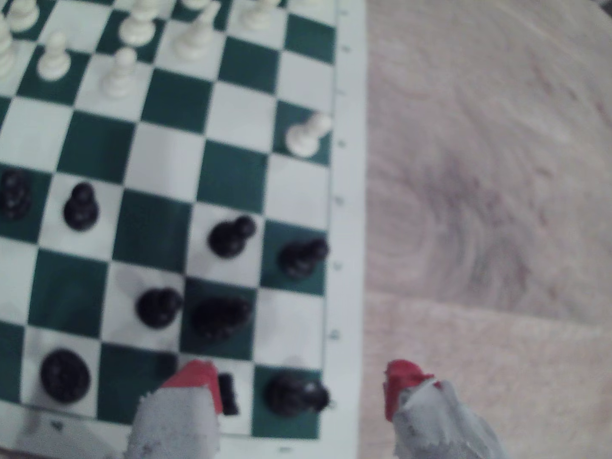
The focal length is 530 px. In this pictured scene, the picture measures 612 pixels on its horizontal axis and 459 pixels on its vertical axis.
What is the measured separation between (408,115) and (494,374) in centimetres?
16.3

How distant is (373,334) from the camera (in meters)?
0.261

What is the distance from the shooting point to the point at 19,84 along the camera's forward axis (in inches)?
8.10

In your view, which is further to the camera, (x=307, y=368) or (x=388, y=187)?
(x=388, y=187)

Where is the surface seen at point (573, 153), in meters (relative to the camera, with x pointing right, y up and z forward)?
(0.207, 0.061, 0.358)

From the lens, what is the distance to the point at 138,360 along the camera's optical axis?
21.0cm

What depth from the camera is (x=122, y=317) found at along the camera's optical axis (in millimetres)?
211

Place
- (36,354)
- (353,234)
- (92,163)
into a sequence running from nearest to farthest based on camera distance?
(36,354) < (92,163) < (353,234)

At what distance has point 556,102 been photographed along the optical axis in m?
0.363

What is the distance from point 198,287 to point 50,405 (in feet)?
0.295

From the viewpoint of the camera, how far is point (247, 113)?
0.252 m

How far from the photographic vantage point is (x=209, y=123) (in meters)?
0.244

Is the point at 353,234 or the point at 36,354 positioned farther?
the point at 353,234

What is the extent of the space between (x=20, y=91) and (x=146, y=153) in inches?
3.00

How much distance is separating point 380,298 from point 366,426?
6.7 centimetres

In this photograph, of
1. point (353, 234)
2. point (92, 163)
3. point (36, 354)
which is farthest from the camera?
point (353, 234)

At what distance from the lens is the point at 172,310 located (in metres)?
0.206

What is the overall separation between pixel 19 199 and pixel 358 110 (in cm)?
18.2

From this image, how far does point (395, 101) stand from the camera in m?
0.295

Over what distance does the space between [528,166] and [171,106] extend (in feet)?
0.775

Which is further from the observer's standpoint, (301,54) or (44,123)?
(301,54)

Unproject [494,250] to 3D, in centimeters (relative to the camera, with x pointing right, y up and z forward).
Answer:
(11.4, -1.2, 30.3)

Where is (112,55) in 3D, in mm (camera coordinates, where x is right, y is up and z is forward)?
(-96, 86, 228)
